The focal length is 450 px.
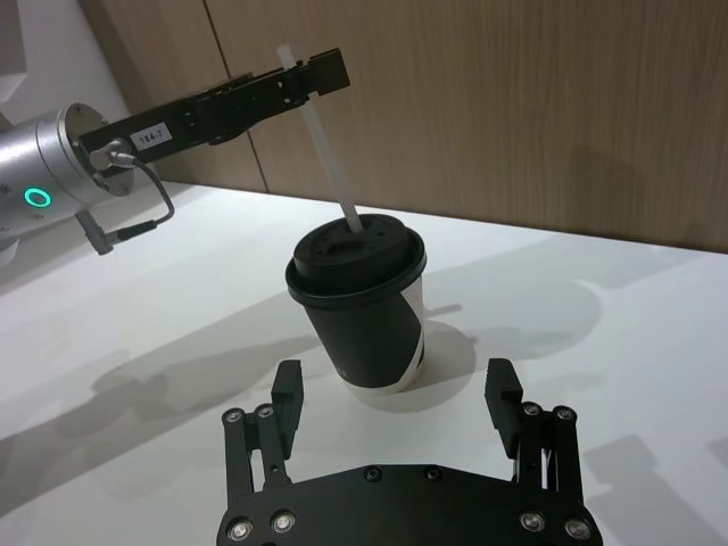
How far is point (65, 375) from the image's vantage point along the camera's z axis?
0.408 m

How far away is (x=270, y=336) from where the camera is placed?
0.389 m

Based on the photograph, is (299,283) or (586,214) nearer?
(299,283)

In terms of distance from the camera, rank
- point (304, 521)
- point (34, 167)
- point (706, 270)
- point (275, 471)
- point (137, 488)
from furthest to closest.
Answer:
point (706, 270) → point (137, 488) → point (34, 167) → point (275, 471) → point (304, 521)

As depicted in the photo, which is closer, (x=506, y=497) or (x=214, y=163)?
(x=506, y=497)

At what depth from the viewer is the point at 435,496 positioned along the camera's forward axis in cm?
10.8

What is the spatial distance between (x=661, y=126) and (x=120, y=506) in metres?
0.459

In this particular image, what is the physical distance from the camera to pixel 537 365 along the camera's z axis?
296 millimetres

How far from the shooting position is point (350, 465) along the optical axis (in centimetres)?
26.2

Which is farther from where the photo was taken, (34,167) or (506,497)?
(34,167)

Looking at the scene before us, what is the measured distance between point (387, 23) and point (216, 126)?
0.926ft

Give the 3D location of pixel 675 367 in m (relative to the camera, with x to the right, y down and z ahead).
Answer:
(0.189, 0.058, 0.271)

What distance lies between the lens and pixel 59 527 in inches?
10.68

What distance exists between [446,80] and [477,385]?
0.290 m

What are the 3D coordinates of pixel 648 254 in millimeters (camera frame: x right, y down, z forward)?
(238, -16, 373)

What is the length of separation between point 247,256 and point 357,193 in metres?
0.165

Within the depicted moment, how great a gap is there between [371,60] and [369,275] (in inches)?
12.22

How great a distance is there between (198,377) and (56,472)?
0.111 metres

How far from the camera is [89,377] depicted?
15.63 inches

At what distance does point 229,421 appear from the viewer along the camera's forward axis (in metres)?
0.148

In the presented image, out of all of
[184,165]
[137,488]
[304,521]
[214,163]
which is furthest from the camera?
[184,165]

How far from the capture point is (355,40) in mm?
464

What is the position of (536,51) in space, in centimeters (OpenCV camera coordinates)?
(13.9, -18.1, 36.2)
